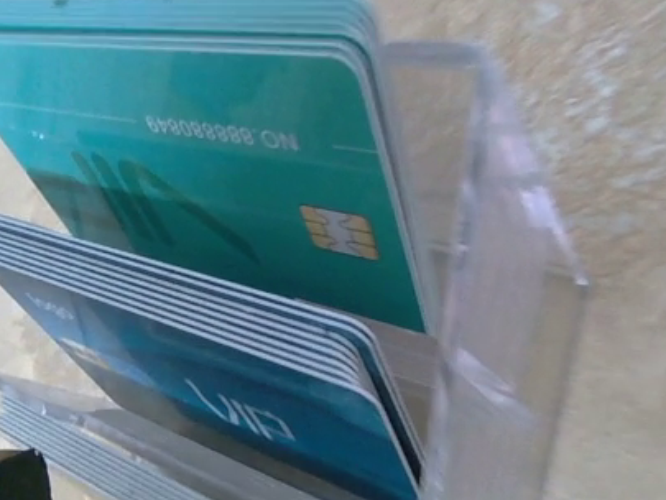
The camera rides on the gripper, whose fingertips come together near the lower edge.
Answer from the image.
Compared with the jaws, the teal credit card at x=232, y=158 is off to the left.
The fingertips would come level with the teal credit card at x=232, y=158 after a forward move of 0.7 in.
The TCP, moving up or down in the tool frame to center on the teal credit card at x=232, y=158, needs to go 1.7 in up.
